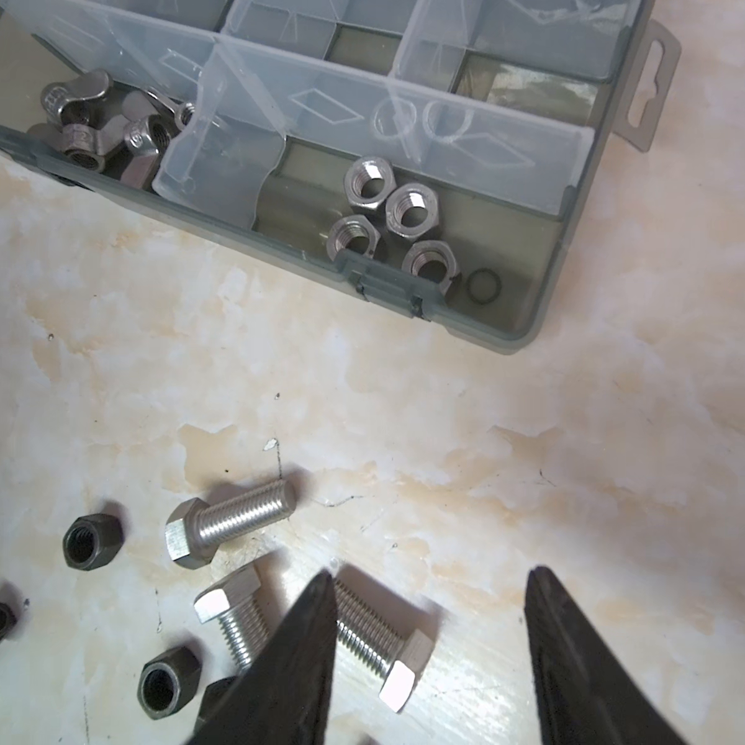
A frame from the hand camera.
Which way should the gripper drift, left or right, to steer clear of the black nut at (93, 539)?
A. right
B. left
A.

Would sliding the black nut at (93, 539) leftward in the image start closing the horizontal gap to the silver nut at (370, 182)?
A. yes
B. no
B.

Would a person facing the camera see the silver nut at (370, 182) to the right of the silver screw at (200, 526)?
A. no
B. yes
A.

To approach the silver screw at (200, 526) from its side facing away from the gripper, should you come in from the left or right, in the camera's view?
A. right
B. left
B.

